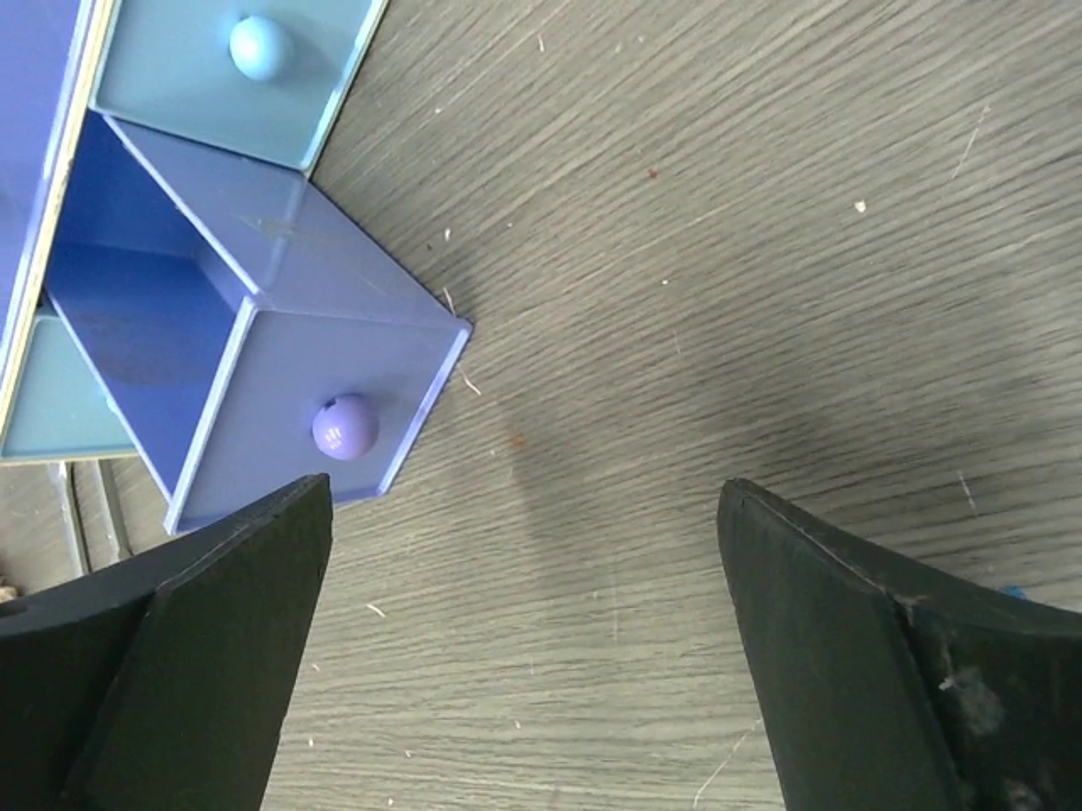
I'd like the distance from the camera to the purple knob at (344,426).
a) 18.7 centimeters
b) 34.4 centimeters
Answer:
a)
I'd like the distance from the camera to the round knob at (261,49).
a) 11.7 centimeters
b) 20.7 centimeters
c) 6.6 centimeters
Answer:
b)
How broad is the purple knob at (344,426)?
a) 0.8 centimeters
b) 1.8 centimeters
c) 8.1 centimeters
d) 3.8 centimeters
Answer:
b)
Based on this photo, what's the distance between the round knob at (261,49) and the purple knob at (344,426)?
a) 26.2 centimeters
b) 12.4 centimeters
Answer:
b)
